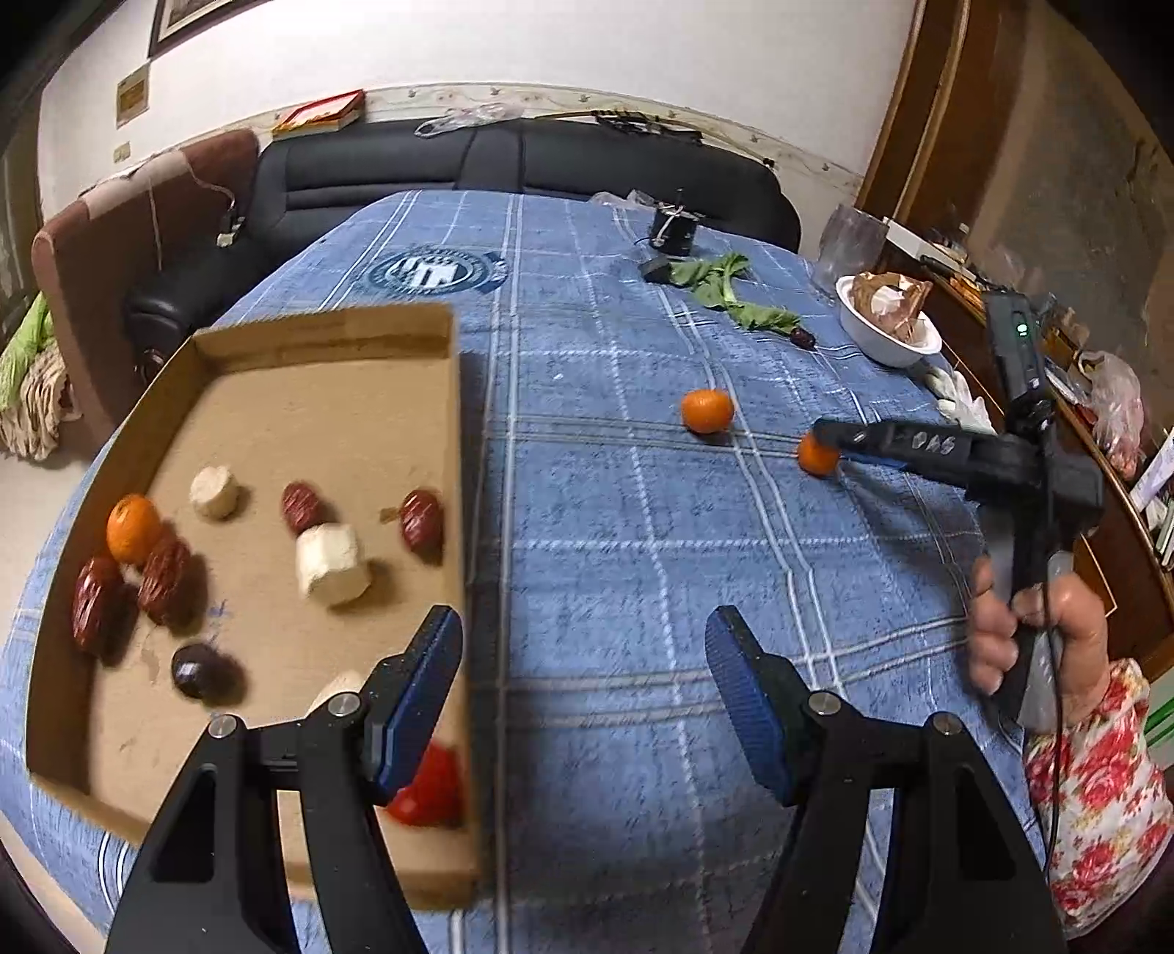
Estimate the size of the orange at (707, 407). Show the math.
Real size ≈ 2.7 cm
Edge pixels: (707, 389), (707, 434)
Size in the image = 434 − 389 = 45 px
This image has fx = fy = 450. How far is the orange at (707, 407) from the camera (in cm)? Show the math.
Distance from the camera = focal length × real size / size in the image = 450 × 2.7 / 45 = 27.0 cm
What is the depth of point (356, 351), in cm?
26.3
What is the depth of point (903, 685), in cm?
17.7
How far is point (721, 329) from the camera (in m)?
0.369
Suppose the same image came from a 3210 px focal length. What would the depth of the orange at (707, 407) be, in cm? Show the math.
Distance from the camera = focal length × real size / size in the image = 3210 × 2.7 / 45 = 192.6 cm
